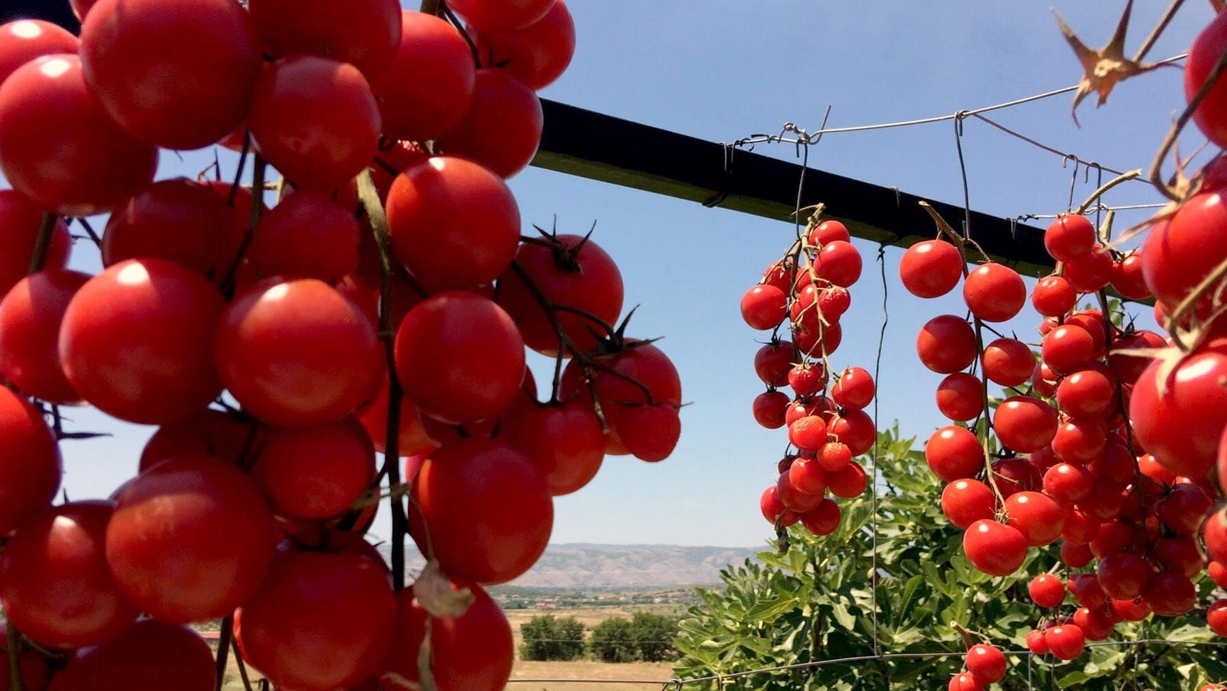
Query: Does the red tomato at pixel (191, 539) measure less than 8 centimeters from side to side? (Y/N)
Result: Y
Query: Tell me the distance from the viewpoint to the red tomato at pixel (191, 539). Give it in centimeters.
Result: Depth: 24.2 centimeters.
